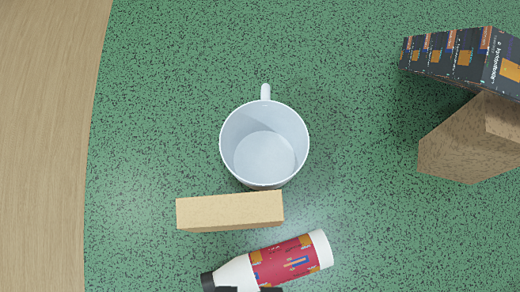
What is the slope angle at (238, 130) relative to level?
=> about 83°
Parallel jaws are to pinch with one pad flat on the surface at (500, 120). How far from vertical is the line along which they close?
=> about 0°
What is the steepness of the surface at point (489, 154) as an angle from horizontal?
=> about 90°
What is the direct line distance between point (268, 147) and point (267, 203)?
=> about 4.1 inches
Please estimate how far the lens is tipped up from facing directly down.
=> about 18°
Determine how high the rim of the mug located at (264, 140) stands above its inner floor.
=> about 2.6 inches
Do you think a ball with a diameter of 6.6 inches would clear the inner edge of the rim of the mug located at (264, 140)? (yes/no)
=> no
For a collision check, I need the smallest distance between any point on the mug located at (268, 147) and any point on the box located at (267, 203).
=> about 0.2 inches
